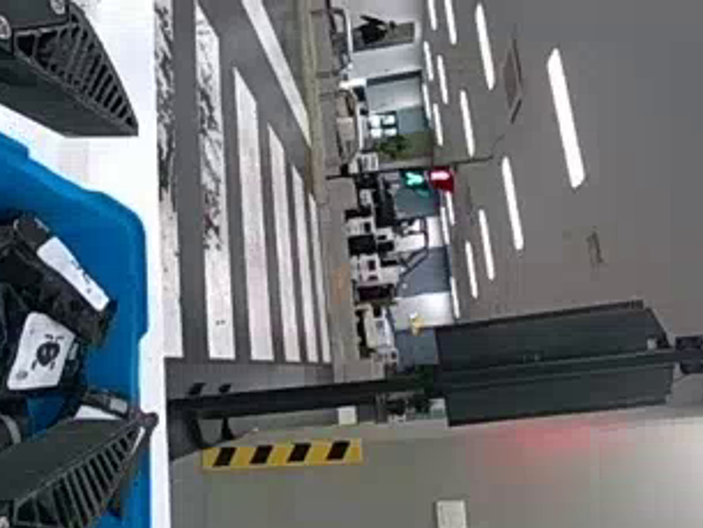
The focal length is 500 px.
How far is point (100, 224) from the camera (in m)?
0.47
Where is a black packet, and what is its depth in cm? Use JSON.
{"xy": [31, 259], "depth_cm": 37.2}
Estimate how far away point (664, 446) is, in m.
2.13
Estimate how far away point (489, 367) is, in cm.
160.8
